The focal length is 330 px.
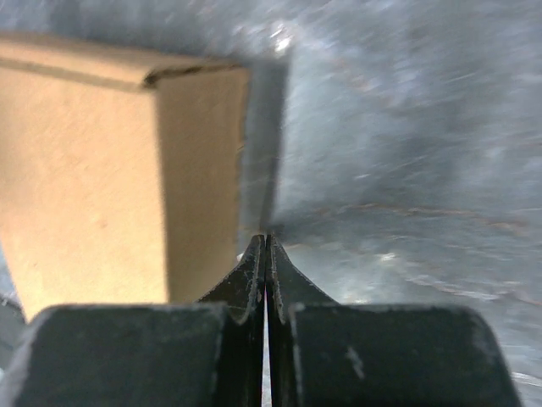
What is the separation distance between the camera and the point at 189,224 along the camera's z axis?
0.12 meters

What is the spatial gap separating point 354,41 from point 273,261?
3.09 inches

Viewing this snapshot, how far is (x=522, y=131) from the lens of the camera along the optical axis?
103mm

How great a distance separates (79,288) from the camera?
135 millimetres

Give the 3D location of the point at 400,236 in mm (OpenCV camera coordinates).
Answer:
(52, 13, 131)

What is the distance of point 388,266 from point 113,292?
11.2 centimetres

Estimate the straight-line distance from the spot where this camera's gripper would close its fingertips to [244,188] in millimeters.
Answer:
27

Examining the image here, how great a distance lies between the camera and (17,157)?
0.378 ft

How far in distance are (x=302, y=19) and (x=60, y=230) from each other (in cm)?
11.7

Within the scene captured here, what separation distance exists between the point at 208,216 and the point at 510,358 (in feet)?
0.45

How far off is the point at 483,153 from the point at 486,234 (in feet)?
0.10

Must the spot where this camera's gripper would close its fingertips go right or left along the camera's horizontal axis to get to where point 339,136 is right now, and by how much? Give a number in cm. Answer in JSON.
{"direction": "right", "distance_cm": 2.8}

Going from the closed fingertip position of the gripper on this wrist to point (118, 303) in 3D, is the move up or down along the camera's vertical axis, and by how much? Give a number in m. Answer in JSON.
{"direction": "down", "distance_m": 0.021}

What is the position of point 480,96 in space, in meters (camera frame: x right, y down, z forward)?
(0.067, -0.034, 0.103)

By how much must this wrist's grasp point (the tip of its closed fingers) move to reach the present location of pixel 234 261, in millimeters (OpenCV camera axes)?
(-15, 10, 16)

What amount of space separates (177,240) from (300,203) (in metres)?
0.06

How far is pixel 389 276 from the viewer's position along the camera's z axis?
0.461 ft

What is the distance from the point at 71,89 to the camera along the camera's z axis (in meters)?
0.09

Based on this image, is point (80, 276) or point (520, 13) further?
point (80, 276)

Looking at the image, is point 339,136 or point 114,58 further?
point 339,136

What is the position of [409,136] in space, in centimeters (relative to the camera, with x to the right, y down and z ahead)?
(4.9, -2.4, 11.6)

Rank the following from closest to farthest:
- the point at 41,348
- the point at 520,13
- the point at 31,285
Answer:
the point at 41,348, the point at 520,13, the point at 31,285

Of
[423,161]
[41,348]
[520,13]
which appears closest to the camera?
[41,348]

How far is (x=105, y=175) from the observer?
103mm

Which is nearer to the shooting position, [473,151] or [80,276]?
[473,151]

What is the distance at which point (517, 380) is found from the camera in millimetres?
138

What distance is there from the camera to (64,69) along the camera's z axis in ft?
0.30
